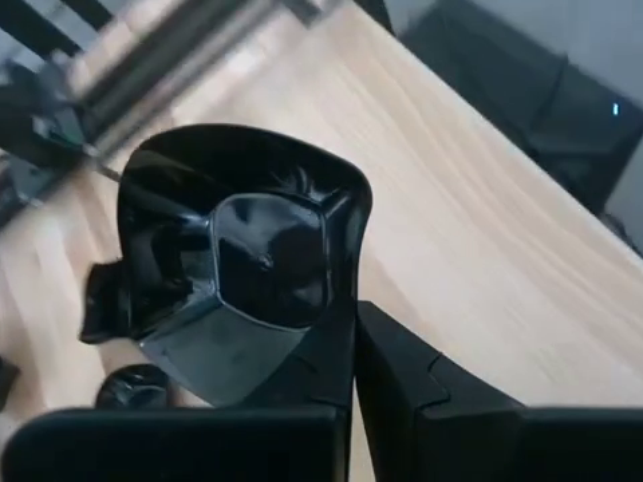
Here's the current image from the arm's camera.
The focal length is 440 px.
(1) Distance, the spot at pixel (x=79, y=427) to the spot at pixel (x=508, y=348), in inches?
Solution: They're about 7.1 in apart.
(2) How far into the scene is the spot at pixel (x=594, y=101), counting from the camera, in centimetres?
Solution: That's 67.5 cm.
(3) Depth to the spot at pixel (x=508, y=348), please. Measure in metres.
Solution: 0.183 m or so.
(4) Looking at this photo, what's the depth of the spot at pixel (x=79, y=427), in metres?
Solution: That's 0.034 m.
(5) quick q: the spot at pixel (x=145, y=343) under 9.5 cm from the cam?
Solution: No.
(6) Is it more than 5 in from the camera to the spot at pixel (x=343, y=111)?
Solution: Yes.
